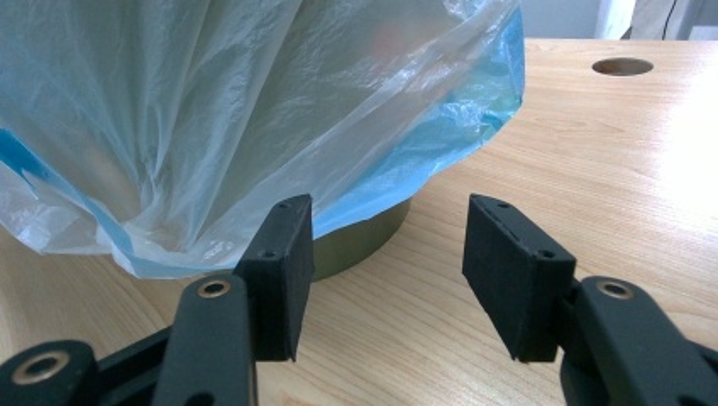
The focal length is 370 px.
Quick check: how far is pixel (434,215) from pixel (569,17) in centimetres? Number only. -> 165.7
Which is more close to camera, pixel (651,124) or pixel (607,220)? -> pixel (607,220)
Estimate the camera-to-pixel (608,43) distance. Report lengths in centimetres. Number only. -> 40.9
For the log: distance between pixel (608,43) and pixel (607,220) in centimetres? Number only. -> 31.4
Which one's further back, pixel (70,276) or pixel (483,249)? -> pixel (70,276)
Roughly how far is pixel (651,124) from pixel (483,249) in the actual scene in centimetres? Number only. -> 26.5
